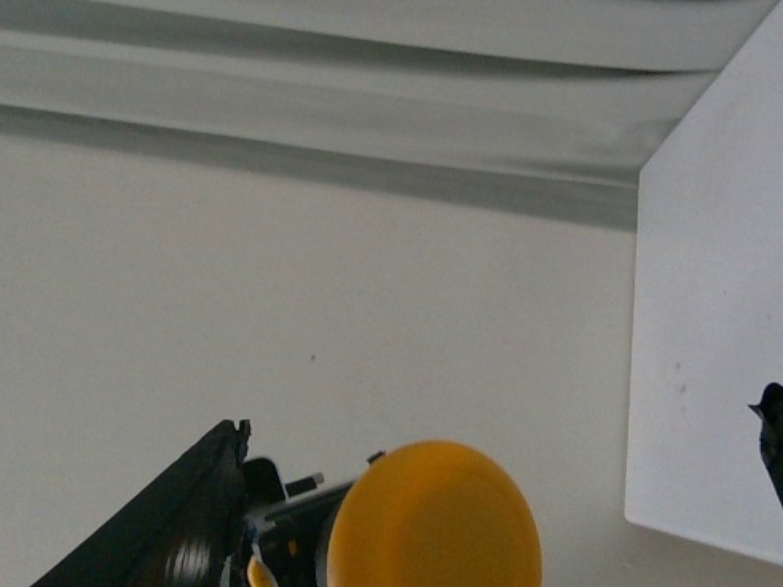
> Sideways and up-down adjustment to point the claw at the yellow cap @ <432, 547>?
Just 0.7 cm to the left and 1.5 cm down.
